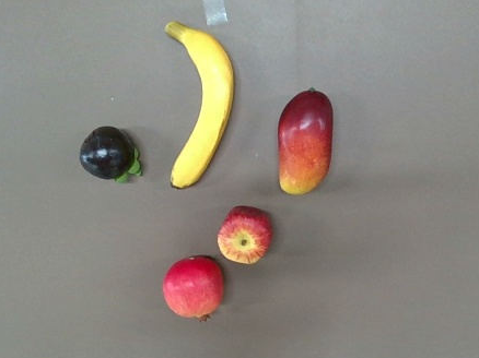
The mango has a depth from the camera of 47.1 centimeters.
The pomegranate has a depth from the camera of 52.9 centimeters.
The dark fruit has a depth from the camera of 49.1 centimeters.
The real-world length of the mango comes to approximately 11.5 centimeters.
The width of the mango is 6.1 centimeters.
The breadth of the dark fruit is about 5.6 centimeters.
